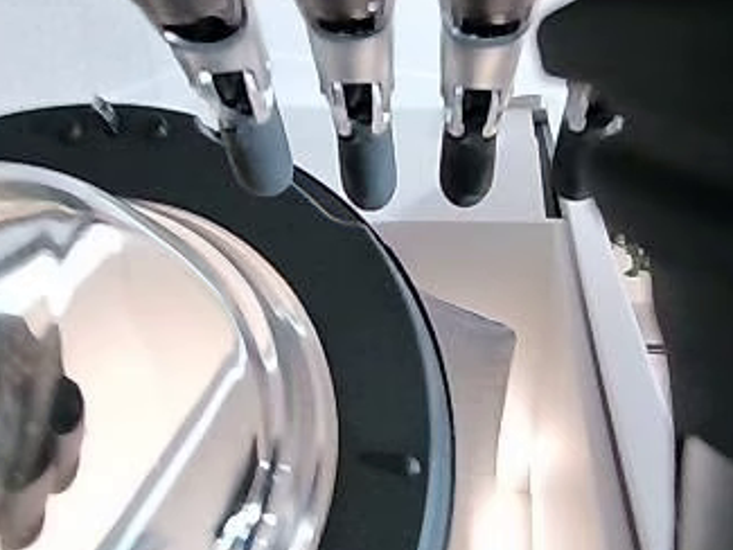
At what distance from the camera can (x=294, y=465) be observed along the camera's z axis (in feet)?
1.009

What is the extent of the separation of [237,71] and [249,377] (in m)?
0.197

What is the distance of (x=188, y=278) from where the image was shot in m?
0.330

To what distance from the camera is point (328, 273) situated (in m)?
0.371

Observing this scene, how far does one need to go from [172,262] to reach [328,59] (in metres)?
0.192

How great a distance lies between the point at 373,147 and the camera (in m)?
0.181

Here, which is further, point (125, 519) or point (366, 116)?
point (125, 519)

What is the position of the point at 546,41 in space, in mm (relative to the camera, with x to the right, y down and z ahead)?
(17, -21, 71)

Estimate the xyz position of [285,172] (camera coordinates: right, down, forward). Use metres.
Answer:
(-0.020, -0.025, 0.184)

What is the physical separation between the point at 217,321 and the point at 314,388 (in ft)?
0.179

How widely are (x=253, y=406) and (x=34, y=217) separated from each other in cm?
12.9

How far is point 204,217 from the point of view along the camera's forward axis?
391 millimetres

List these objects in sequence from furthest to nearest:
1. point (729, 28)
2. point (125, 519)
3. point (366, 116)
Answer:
point (125, 519)
point (366, 116)
point (729, 28)

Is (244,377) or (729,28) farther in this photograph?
(244,377)

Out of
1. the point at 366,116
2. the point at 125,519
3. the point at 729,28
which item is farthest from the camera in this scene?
the point at 125,519

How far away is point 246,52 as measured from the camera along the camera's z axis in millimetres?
144

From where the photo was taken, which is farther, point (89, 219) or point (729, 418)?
point (89, 219)

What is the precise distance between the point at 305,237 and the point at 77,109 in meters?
0.158

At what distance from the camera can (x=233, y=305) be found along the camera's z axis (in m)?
0.332

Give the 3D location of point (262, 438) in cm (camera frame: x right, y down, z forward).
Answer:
(-4.7, 7.3, 31.0)

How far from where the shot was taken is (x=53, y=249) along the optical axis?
329 mm

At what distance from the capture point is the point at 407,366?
0.341m

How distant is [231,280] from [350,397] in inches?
3.13
